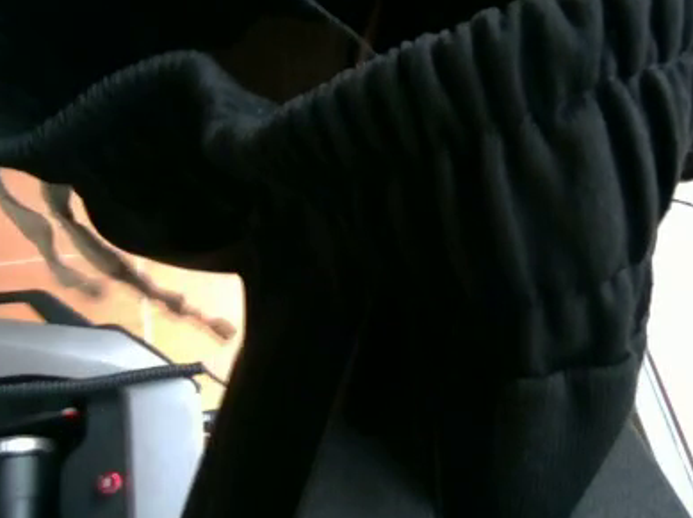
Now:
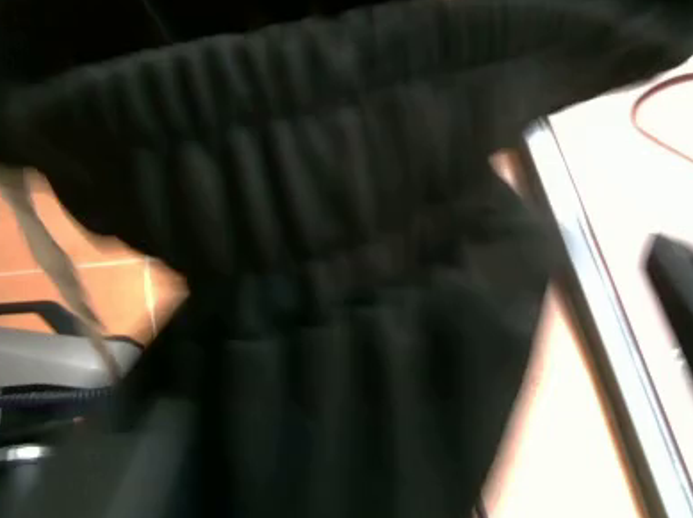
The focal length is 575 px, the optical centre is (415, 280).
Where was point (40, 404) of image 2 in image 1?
[33, 396]
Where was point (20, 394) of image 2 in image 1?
[11, 385]
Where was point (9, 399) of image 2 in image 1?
[0, 390]
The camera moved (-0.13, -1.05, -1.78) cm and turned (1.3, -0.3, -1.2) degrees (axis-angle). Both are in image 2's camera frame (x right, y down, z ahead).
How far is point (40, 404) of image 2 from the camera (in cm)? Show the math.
In image 1: (33, 396)
Lens distortion: too large to triangulate
Estimated depth: about 82.9 cm
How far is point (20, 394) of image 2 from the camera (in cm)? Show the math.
In image 1: (11, 385)
Lens distortion: too large to triangulate
Estimated depth: about 82.1 cm
